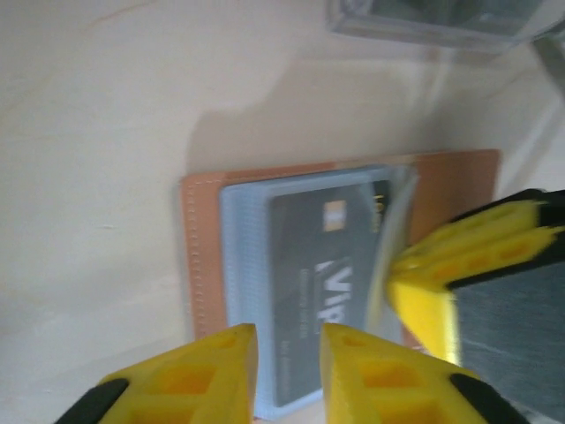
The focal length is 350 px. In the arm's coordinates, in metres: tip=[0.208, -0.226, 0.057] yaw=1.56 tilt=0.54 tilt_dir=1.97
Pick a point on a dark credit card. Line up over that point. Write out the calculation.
Dark credit card: at (322, 265)
Going straight down, the gripper lands at: (240, 289)
Error right in the image ~ 0.029 m
Error up in the image ~ 0.005 m
Image right, in the arm's axes = (cos(yaw), sin(yaw)) = (cos(1.56), sin(1.56)) = (0.011, 1.000)
Image up, in the arm's axes = (-sin(yaw), cos(yaw)) = (-1.000, 0.011)
Move = error right * image right + error up * image up = 0.029 * (0.011, 1.000) + 0.005 * (-1.000, 0.011) = (-0.005, 0.029) m
Target = tip + move = (0.208, -0.226) + (-0.005, 0.029) = (0.203, -0.197) m
Length of the move = sqrt((-0.005)**2 + 0.029**2) = 0.029 m
Lined up before moving (within 0.02 m)? 0.029 >= 0.02, so no
